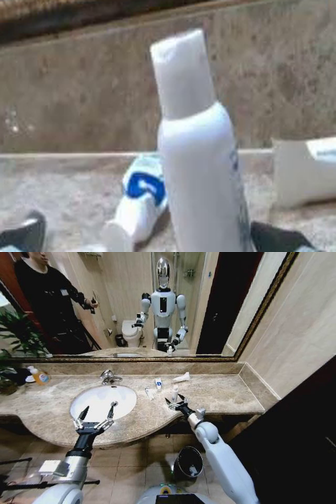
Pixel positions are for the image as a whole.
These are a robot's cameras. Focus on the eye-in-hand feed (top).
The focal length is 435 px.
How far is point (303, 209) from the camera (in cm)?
36.0
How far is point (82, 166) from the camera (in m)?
0.564
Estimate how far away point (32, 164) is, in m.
0.614
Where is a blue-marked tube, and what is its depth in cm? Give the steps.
Location: (136, 206)
Edges: (119, 200), (160, 217)
Span in the image = √((160 - 119)² + (217 - 200)²) = 44 px
Physical span ≈ 3.7 cm
Depth = focal length × physical span / span in the image = 435 × 3.7 / 44 = 36.6 cm
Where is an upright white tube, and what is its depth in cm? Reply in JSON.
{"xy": [194, 159], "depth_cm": 19.6}
